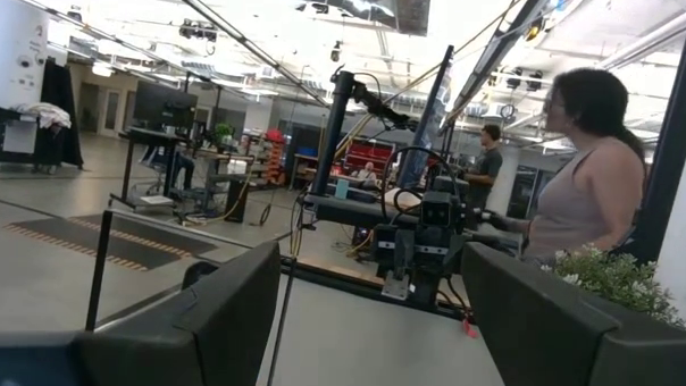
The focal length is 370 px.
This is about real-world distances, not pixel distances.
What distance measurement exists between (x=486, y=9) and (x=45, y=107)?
417.2 cm

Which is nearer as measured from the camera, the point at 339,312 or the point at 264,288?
the point at 264,288

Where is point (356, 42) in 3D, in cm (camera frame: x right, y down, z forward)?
(14.1, -165.2, 403.8)

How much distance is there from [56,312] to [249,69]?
3288 mm

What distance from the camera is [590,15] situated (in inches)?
109.96

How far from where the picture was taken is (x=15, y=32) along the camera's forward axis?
336.8 centimetres

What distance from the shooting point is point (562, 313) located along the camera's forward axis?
0.066m

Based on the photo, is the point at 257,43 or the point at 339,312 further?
the point at 257,43

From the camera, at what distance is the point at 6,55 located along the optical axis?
335.4cm

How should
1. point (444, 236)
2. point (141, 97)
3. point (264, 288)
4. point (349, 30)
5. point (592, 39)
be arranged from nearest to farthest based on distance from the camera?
point (264, 288), point (444, 236), point (592, 39), point (141, 97), point (349, 30)

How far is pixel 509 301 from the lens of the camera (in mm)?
82

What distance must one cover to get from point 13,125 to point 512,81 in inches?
194.51

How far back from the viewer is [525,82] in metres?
3.808

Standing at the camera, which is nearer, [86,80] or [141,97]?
[141,97]

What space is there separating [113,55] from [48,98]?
0.868m

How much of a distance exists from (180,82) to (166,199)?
1.646 metres

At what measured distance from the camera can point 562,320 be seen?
0.215 feet

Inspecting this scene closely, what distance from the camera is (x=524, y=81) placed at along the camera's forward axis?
12.504 feet

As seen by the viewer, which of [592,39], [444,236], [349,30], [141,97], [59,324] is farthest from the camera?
[349,30]

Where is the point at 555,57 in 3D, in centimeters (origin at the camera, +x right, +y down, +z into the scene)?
(207.8, -132.5, 358.6)

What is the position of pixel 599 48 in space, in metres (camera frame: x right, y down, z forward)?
(2.231, -1.262, 3.199)

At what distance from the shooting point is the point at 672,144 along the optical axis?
1.904 feet

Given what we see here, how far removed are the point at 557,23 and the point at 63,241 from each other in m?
3.864
